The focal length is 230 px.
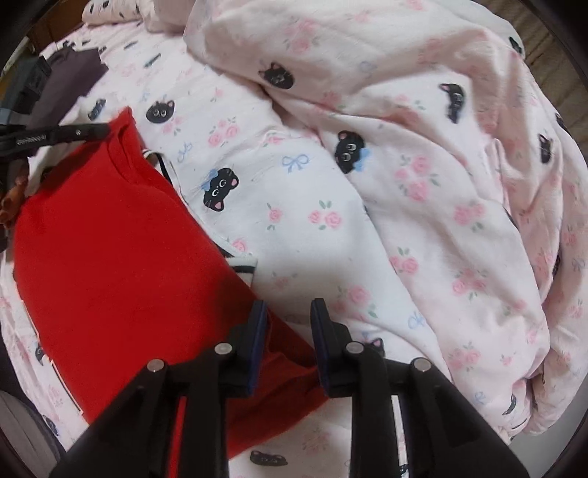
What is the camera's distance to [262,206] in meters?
0.19

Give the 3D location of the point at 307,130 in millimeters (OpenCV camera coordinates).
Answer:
(17, -109, 191)

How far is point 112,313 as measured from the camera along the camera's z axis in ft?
0.41

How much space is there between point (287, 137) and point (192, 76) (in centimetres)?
17.5

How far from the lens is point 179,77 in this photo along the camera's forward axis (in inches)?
8.42

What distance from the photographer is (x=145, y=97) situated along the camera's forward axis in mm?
214

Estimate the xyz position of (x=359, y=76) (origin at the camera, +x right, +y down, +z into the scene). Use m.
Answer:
(0.060, -0.144, 0.143)

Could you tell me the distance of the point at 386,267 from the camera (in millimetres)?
161

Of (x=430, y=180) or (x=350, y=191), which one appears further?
(x=350, y=191)

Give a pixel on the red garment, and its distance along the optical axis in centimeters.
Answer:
(110, 265), 13.6 centimeters

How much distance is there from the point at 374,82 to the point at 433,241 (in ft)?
0.46

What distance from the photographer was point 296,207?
0.18 metres

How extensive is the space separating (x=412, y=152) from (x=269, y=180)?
0.12m

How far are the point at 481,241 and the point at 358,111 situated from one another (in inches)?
5.82

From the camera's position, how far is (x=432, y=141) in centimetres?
14.2

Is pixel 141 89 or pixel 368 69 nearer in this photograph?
pixel 368 69

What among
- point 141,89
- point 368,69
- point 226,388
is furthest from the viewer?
point 141,89

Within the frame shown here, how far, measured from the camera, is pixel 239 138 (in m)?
0.19

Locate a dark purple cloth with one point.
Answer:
(70, 77)
